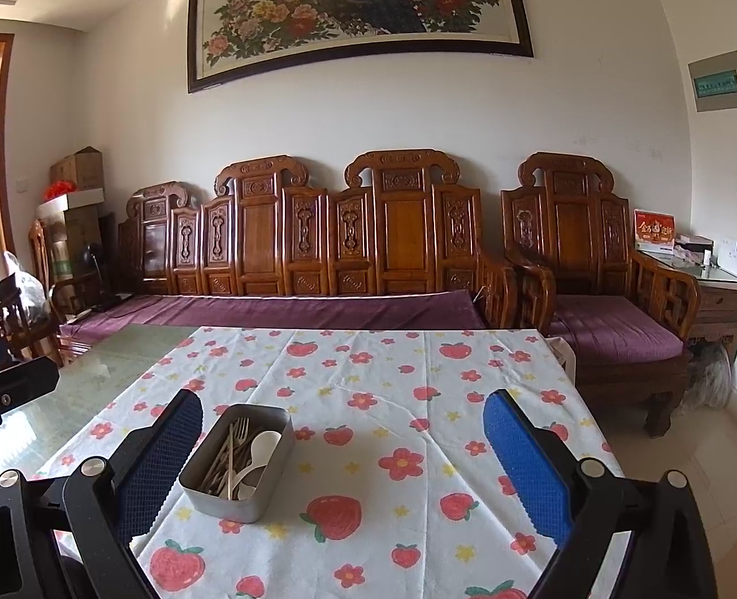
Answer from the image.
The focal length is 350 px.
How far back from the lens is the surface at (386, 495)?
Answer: Approximately 435 millimeters.
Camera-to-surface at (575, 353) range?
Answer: Approximately 934 millimeters.
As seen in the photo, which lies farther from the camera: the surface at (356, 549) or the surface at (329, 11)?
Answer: The surface at (329, 11).
